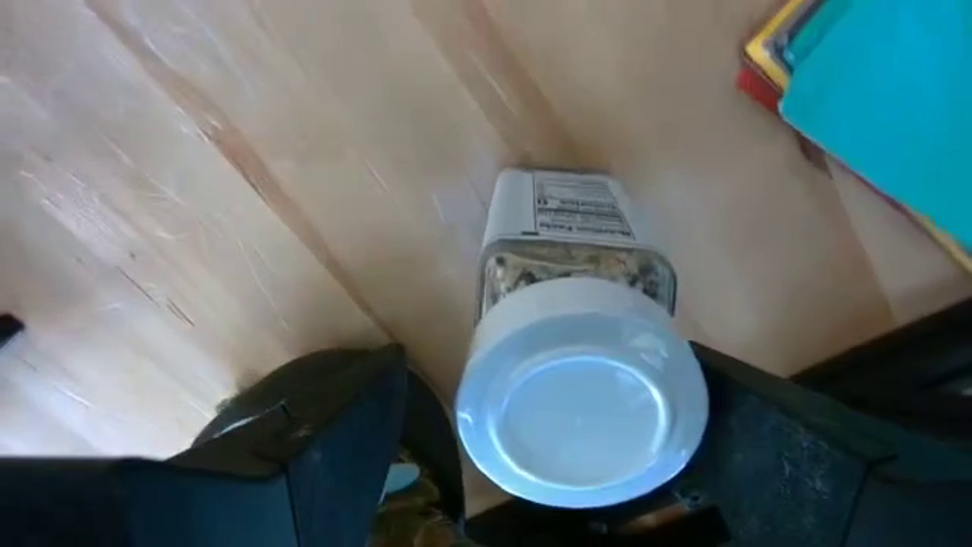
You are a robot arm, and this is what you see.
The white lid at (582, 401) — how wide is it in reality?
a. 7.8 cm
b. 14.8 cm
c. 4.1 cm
c
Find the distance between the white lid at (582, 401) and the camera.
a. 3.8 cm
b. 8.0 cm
b
